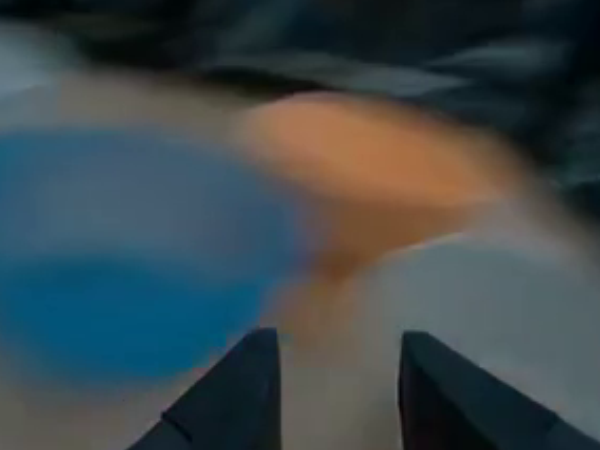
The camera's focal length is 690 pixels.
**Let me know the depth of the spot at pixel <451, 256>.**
Approx. 15.3 inches.

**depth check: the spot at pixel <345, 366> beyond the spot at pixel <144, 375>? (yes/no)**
Yes.

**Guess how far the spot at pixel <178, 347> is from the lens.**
Approx. 12.8 inches.

